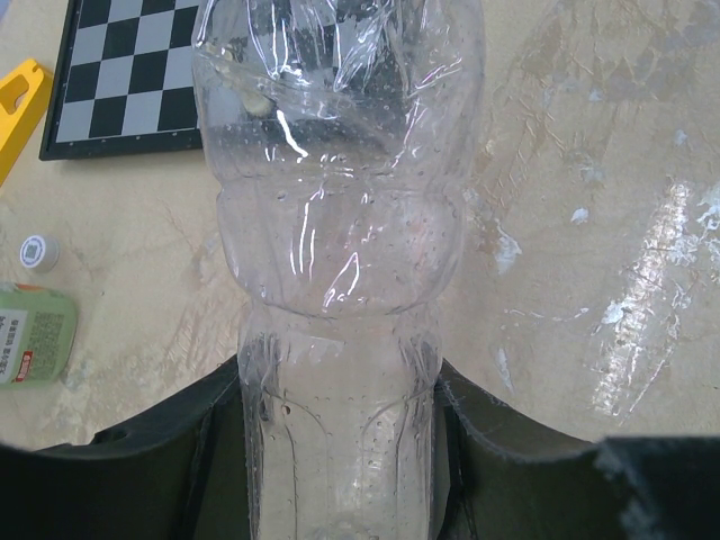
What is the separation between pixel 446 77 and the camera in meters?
0.084

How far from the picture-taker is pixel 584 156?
264 mm

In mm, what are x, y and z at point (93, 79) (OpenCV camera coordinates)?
(-233, -165, 369)

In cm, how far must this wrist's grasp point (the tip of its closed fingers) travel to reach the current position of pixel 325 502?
6.4

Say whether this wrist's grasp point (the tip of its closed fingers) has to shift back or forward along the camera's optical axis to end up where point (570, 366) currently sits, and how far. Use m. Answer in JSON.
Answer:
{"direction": "forward", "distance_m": 0.099}

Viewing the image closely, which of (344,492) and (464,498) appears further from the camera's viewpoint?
(344,492)

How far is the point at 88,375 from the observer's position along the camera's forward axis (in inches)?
13.56

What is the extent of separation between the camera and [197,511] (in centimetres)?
7.3

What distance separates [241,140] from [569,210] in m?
0.230

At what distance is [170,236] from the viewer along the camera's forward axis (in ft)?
1.127

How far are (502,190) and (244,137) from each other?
0.727ft

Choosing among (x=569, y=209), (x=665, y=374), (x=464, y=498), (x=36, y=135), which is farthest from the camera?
(x=36, y=135)

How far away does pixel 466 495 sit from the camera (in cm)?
6.5

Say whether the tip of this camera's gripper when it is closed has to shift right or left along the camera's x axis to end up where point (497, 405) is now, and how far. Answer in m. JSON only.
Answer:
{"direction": "right", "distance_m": 0.035}

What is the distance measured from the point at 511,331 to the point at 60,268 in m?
0.369

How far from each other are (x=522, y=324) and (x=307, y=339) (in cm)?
20.3

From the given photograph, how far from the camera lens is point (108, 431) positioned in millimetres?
75

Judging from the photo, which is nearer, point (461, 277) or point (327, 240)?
point (327, 240)

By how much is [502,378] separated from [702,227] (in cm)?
13.8

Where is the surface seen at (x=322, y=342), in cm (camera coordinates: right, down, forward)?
(-0.9, 1.3, 8.4)

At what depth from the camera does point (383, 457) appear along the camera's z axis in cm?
8.8

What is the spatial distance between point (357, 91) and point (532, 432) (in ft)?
0.220

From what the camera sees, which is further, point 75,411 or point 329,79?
point 75,411

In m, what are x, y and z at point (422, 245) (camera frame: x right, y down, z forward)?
(0.011, -0.005, 0.085)

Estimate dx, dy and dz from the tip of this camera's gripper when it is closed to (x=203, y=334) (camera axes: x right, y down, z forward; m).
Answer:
(-0.112, 0.020, 0.172)

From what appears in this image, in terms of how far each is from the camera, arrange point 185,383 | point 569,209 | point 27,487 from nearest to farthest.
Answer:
point 27,487, point 569,209, point 185,383

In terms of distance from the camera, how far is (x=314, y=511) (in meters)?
0.089
